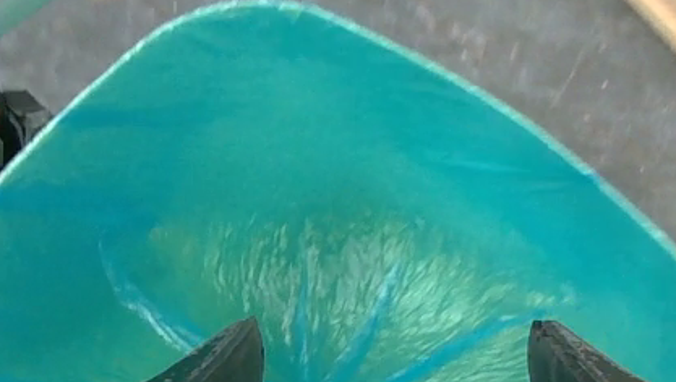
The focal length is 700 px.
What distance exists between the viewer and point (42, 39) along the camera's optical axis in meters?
0.498

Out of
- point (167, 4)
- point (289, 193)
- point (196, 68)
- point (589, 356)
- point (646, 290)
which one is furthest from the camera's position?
point (167, 4)

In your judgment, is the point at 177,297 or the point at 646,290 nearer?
the point at 646,290

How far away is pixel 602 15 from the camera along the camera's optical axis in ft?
1.577

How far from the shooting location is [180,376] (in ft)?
0.356

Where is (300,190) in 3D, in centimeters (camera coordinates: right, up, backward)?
(-1.2, 0.0, -23.6)

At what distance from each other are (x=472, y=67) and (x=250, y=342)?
14.80 inches

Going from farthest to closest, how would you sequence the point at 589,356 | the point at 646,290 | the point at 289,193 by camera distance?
the point at 289,193 → the point at 646,290 → the point at 589,356

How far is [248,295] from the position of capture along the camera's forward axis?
242 mm

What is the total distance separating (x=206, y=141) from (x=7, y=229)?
62mm

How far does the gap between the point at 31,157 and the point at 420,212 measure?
11.6 cm

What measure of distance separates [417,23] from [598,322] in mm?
319

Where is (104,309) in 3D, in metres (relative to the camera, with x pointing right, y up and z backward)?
(-0.076, -0.039, -0.234)

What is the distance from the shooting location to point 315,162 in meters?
0.232

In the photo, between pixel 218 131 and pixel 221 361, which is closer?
pixel 221 361

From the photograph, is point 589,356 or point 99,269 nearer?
point 589,356

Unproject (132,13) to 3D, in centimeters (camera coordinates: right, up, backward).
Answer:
(-13.7, 11.8, -49.8)

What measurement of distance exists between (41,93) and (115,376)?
30.5 centimetres

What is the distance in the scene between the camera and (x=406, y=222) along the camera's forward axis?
23.4 centimetres

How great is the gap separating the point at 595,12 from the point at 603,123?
0.262 feet

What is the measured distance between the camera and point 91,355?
0.769 feet

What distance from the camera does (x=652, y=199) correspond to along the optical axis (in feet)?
1.476

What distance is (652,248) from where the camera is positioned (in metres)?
0.186
